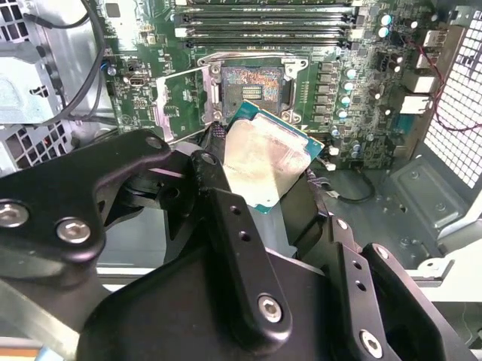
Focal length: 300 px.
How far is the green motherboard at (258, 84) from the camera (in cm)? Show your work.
Physical span ≈ 29.9 cm
Opposite edges: (107, 84), (432, 84)
Apparent span = 432 - 107 = 325 px
Distance from the camera = focal length × physical span / apparent span = 300 × 29.9 / 325 = 27.6 cm
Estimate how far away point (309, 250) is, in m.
0.116
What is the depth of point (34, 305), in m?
0.054
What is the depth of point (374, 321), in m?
0.073
